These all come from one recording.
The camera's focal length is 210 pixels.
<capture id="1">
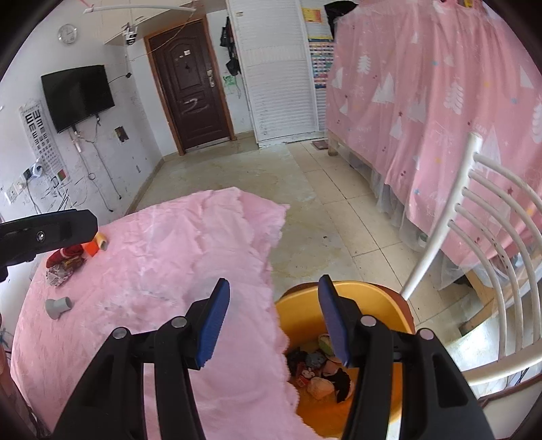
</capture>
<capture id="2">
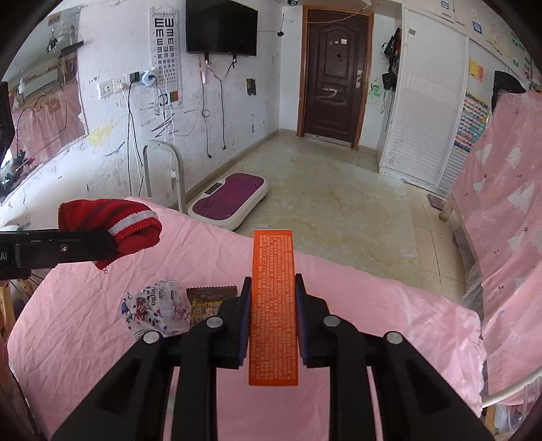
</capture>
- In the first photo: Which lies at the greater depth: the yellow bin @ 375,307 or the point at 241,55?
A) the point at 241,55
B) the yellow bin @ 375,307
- A
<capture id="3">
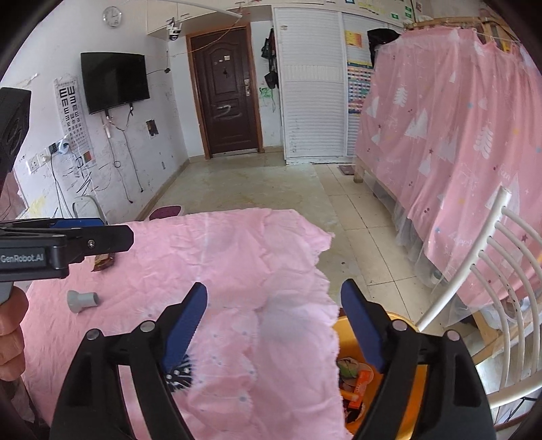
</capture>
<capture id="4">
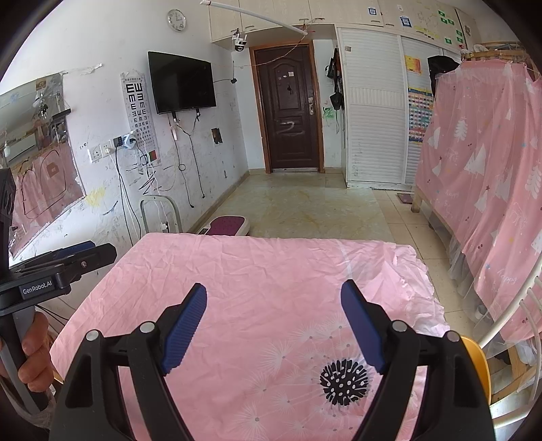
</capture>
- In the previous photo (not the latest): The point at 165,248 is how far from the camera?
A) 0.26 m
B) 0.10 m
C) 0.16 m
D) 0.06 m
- A
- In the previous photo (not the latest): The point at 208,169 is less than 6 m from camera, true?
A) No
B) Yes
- B
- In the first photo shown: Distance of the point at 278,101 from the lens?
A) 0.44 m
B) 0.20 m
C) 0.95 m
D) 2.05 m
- D
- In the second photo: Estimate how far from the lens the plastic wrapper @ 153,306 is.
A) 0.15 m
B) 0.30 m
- A
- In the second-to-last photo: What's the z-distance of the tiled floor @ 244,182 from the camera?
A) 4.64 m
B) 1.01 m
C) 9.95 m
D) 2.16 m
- D
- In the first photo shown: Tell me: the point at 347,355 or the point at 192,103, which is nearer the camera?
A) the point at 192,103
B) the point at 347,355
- B
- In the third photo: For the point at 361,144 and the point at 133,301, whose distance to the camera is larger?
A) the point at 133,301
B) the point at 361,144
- B
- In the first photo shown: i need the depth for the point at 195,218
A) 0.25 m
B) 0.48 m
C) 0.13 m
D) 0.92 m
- A
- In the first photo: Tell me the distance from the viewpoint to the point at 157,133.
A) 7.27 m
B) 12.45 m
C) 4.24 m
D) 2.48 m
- D
